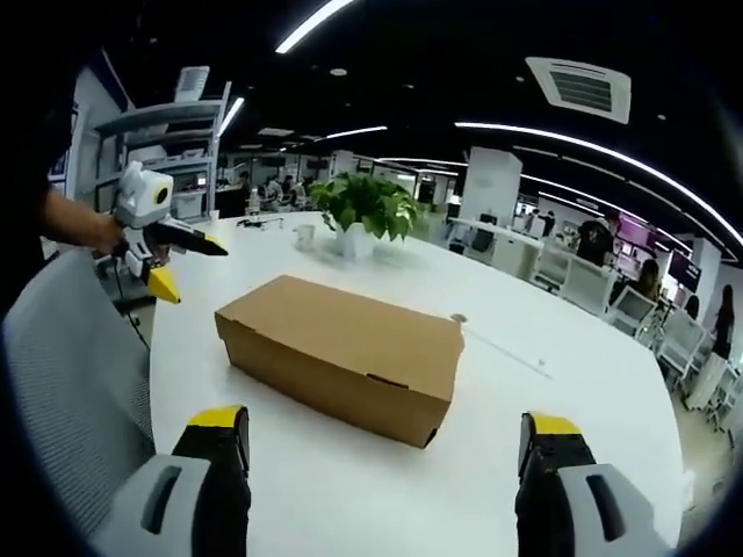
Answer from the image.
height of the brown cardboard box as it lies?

About 3.6 in

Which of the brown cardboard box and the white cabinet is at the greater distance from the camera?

The white cabinet

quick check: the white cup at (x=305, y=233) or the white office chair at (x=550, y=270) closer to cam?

The white cup

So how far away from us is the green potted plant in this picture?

About 28.0 in

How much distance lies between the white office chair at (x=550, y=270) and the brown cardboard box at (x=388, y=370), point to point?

About 115.7 in

